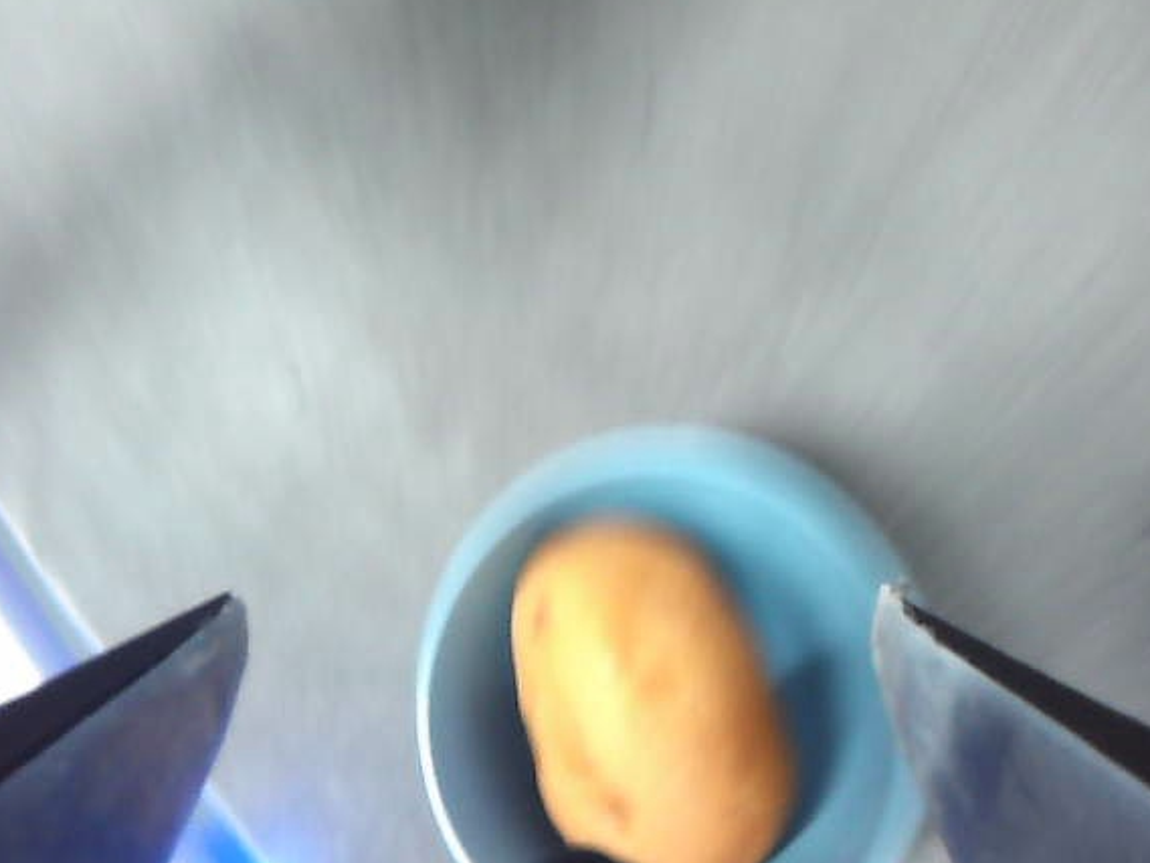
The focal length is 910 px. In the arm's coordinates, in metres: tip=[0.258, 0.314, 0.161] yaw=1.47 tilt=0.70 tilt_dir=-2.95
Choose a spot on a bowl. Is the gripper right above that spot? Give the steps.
Bowl: at (471, 625)
Where the gripper would land: (656, 653)
Gap right in the picture ≈ -0.050 m
Gap up in the picture ≈ 0.008 m
Picture right, in the arm's axes = (cos(yaw), sin(yaw)) = (cos(1.47), sin(1.47)) = (0.101, 0.995)
Picture up, in the arm's axes = (-sin(yaw), cos(yaw)) = (-0.995, 0.101)
Move = gap right × picture right + gap up × picture up = -0.050 × (0.101, 0.995) + 0.008 × (-0.995, 0.101) = (-0.013, -0.049) m
Target = tip + move = (0.258, 0.314) + (-0.013, -0.049) = (0.245, 0.265) m
Distance to move = √((-0.013)² + (-0.049)²) = 0.051 m
Lined up (within 0.02 m)? 0.051 ≥ 0.02, so no
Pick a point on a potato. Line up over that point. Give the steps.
Potato: at (649, 716)
Where the gripper would land: (656, 653)
Gap right in the picture ≈ -0.003 m
Gap up in the picture ≈ -0.014 m
Picture right, in the arm's axes = (cos(yaw), sin(yaw)) = (cos(1.47), sin(1.47)) = (0.101, 0.995)
Picture up, in the arm's axes = (-sin(yaw), cos(yaw)) = (-0.995, 0.101)
Move = gap right × picture right + gap up × picture up = -0.003 × (0.101, 0.995) + (-0.014) × (-0.995, 0.101) = (0.014, -0.004) m
Target = tip + move = (0.258, 0.314) + (0.014, -0.004) = (0.272, 0.310) m
Distance to move = √(0.014² + (-0.004)²) = 0.015 m
Lined up already (within 0.02 m)? 0.015 < 0.02, so yes
